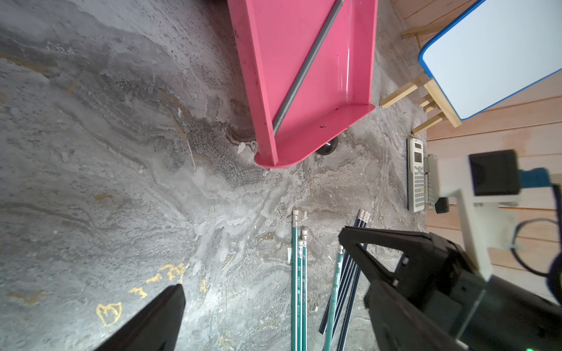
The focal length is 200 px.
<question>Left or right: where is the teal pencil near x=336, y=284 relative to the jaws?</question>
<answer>In this image, the teal pencil near x=336, y=284 sits on the gripper's right.</answer>
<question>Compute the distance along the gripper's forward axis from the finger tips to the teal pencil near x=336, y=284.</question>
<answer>Along the tool axis, the teal pencil near x=336, y=284 sits beyond the tool tip by 0.13 m.</answer>
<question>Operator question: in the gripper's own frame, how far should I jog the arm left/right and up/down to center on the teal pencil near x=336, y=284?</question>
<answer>The alignment correction needed for the teal pencil near x=336, y=284 in the gripper's own frame is 0.09 m to the right and 0.17 m down.</answer>
